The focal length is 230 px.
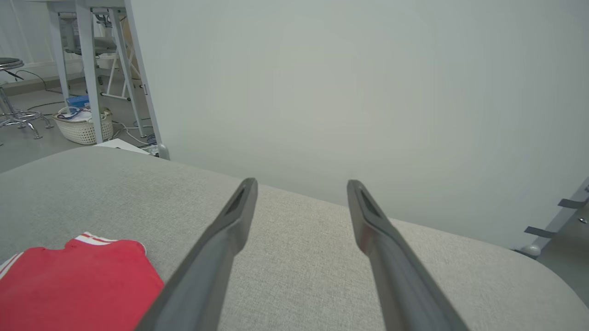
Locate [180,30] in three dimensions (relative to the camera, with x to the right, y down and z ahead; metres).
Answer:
(-0.303, -0.363, 0.596)

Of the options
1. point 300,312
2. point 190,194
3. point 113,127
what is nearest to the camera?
point 300,312

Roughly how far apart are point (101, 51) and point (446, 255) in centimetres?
296.9

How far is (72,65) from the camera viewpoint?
7.681 feet

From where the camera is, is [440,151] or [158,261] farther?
[440,151]

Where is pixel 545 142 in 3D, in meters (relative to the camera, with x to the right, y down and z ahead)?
(0.515, -0.045, 0.435)

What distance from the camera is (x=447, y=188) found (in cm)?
55.0

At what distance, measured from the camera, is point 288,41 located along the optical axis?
1.691 feet

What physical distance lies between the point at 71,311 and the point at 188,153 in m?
0.663

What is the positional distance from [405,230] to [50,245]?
0.538 meters

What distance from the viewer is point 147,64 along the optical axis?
69.2 centimetres

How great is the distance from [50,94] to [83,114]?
1383 mm

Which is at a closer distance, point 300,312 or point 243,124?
point 300,312

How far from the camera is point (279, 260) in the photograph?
0.991 ft

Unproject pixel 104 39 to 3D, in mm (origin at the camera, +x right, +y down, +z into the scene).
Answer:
(-1826, -1212, 2103)

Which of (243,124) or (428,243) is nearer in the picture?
(428,243)

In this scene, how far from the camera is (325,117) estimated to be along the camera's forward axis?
0.571 meters

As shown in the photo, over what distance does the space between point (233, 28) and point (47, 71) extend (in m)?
3.041

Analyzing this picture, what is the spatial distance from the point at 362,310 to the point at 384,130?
1.317 ft

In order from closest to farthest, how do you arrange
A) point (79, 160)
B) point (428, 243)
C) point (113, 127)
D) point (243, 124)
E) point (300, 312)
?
point (300, 312) → point (428, 243) → point (79, 160) → point (243, 124) → point (113, 127)

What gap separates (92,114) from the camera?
1089 mm

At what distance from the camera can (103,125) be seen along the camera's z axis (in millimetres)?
1281

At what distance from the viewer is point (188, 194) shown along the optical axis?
0.409 metres
